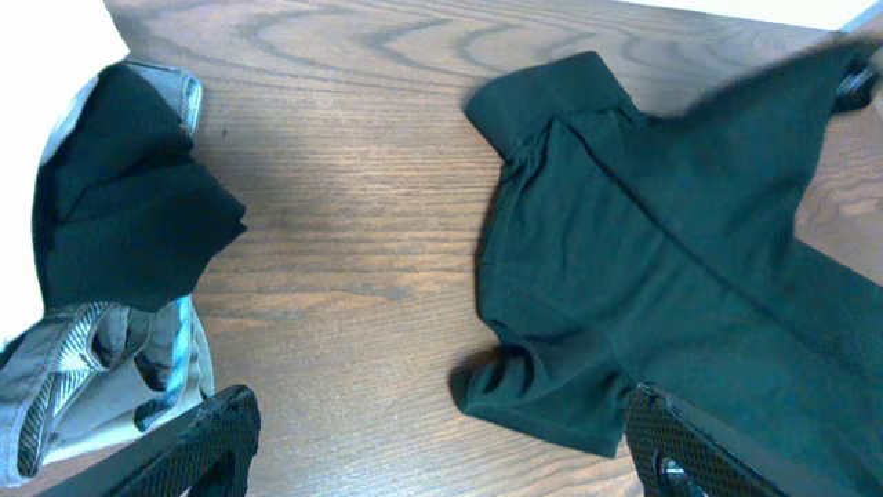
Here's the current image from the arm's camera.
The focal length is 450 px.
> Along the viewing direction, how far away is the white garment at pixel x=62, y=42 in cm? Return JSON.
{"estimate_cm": 21.7}
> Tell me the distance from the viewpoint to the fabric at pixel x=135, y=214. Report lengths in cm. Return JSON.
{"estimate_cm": 22.2}
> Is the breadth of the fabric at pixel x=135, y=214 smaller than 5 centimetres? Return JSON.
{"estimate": false}
